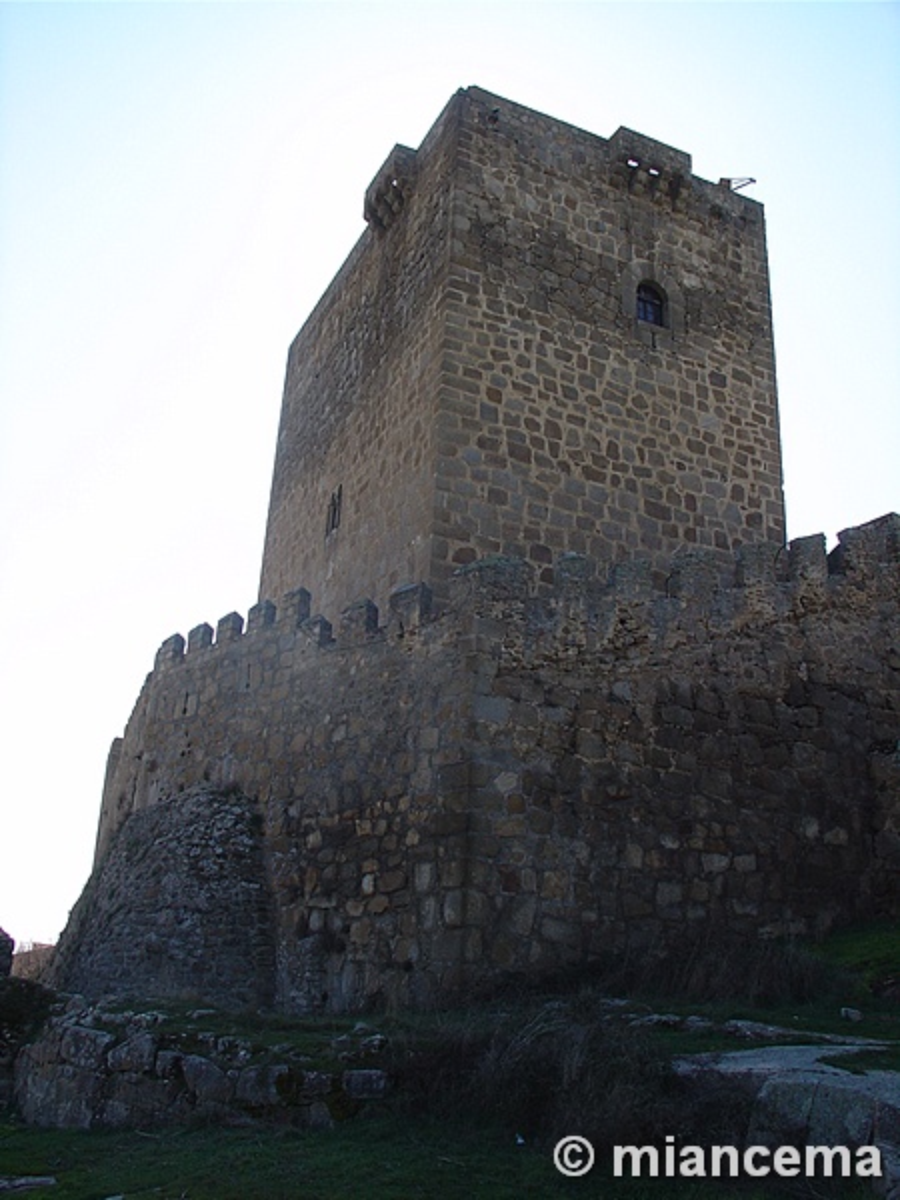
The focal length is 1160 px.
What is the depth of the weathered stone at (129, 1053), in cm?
752.9
